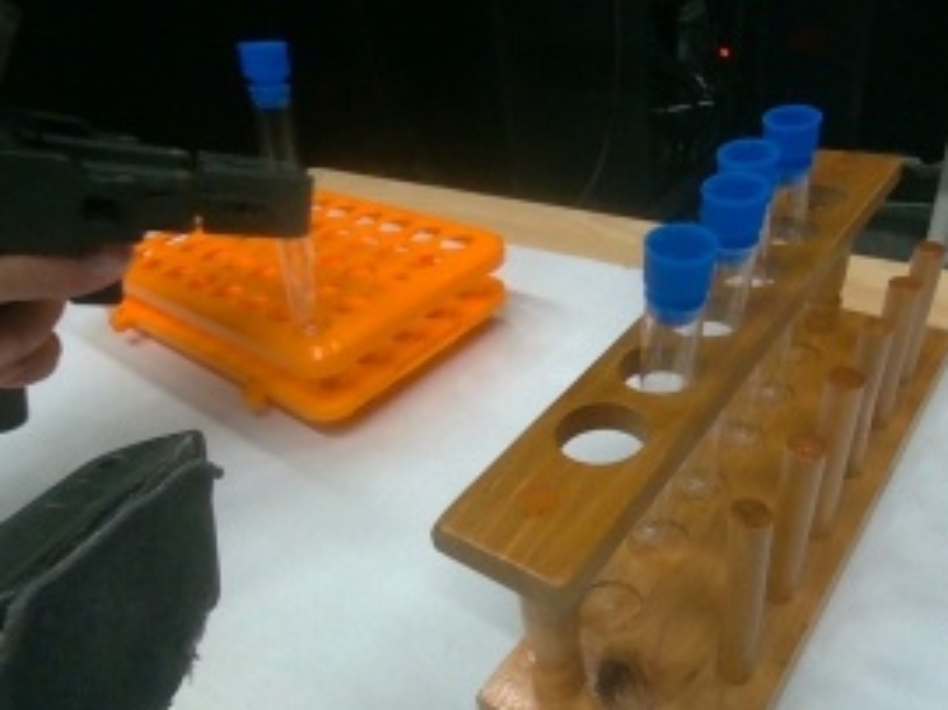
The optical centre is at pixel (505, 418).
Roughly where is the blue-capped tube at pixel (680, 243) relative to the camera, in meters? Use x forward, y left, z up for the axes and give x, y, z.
(0.174, -0.040, 0.040)
